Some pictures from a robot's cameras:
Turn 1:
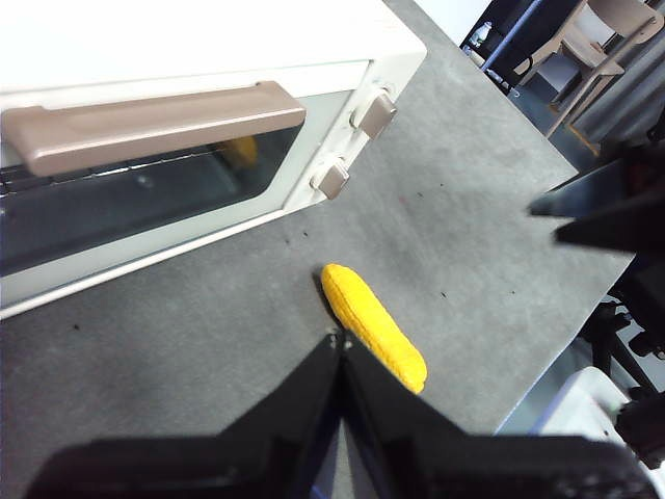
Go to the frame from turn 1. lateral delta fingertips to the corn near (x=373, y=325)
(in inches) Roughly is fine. Estimate: 1 inch to the right.
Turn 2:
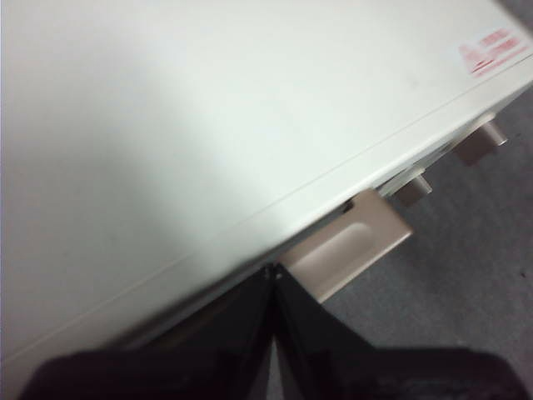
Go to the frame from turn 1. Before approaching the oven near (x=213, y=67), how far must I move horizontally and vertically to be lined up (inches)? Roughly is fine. Just 2 inches to the left and 3 inches up.
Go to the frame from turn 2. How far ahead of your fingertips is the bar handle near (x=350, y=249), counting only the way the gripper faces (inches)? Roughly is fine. I'd say 1 inch.
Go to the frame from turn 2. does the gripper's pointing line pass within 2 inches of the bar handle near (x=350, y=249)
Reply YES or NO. YES
